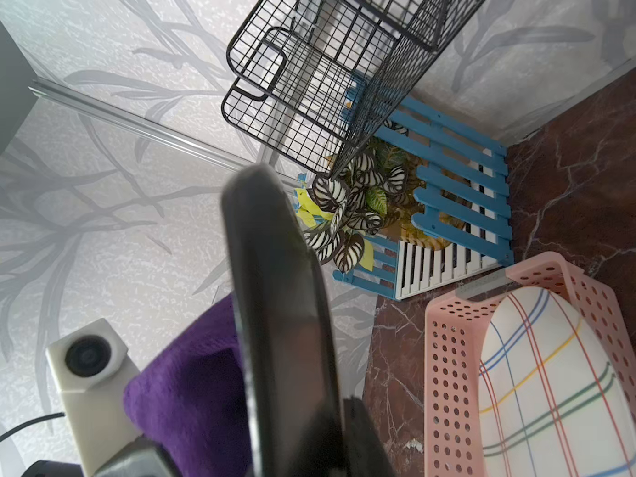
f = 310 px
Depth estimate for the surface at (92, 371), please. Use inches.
7.1 inches
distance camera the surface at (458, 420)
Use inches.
16.3 inches
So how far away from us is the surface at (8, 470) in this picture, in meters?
0.585 meters
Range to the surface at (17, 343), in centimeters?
62.9 centimeters
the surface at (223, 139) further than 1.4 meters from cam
no
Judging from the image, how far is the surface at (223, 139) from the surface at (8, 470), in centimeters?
74.5 centimeters
